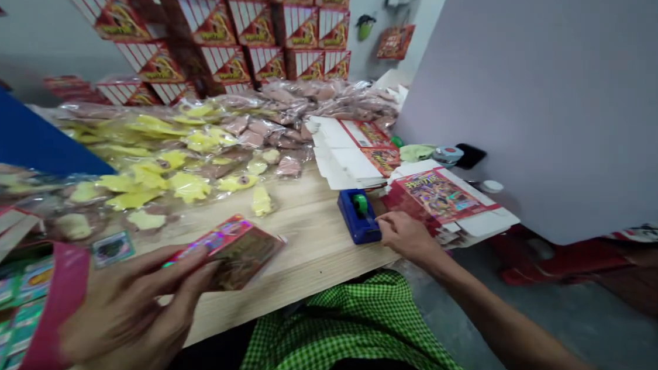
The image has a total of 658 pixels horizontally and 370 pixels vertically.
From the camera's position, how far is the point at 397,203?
421 mm

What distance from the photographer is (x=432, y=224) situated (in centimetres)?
34.3

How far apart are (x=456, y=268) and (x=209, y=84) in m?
1.352

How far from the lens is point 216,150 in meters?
0.520

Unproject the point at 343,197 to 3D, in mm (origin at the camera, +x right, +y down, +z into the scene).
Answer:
(36, 40, 433)

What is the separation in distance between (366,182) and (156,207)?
50.3cm

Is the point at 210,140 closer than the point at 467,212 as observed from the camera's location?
No

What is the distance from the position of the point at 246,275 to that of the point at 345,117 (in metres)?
0.627

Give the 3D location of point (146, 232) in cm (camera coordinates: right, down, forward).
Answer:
(-39.4, 13.8, 40.1)

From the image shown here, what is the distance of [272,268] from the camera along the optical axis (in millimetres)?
349

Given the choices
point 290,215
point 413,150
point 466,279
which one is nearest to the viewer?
point 466,279

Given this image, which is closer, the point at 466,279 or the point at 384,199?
the point at 466,279

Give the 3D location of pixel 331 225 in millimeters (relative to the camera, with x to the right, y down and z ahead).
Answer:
(7, 126, 428)

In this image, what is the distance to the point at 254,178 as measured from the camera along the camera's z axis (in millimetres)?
528

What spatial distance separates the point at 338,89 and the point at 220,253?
31.92 inches

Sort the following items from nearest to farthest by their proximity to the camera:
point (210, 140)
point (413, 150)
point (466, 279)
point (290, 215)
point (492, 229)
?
point (466, 279), point (492, 229), point (290, 215), point (210, 140), point (413, 150)

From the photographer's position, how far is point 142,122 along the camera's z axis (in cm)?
53.2

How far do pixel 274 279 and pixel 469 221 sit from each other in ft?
1.230

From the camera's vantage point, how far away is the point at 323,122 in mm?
600

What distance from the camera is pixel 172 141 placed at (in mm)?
554

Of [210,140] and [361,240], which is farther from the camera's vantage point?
[210,140]

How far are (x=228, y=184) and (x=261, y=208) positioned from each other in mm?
152

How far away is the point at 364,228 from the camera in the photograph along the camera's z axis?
0.353 metres
